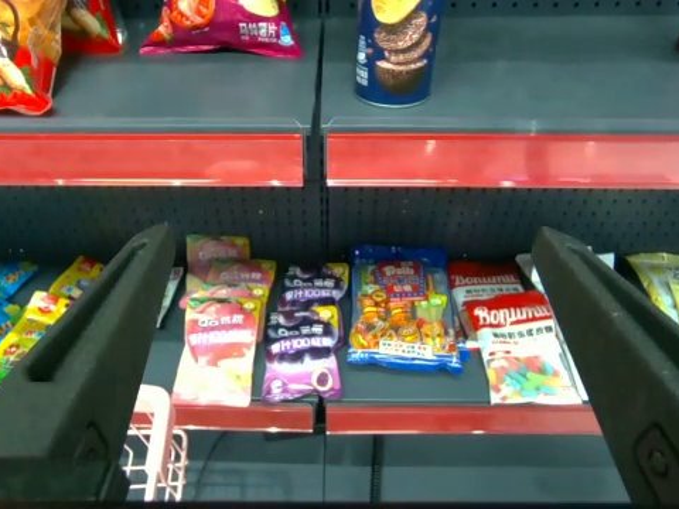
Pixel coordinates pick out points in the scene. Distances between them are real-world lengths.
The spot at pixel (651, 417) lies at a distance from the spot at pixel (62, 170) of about 40.4 cm.
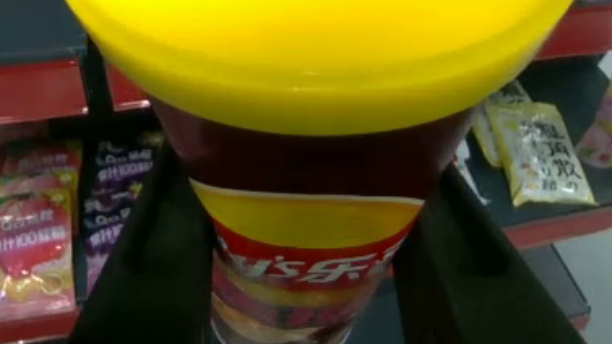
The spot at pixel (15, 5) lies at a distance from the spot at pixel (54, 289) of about 40.2 cm.
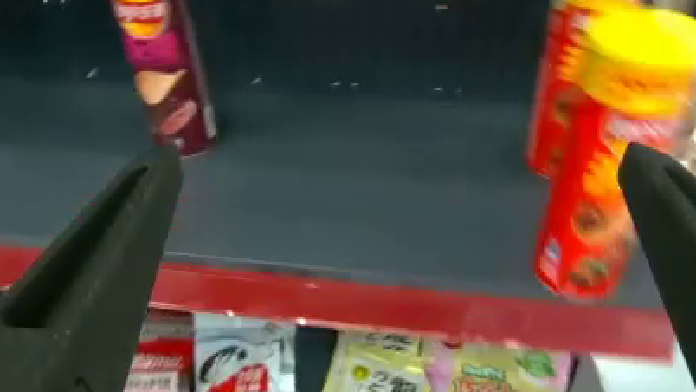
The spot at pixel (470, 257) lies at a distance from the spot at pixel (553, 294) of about 7.0 cm.
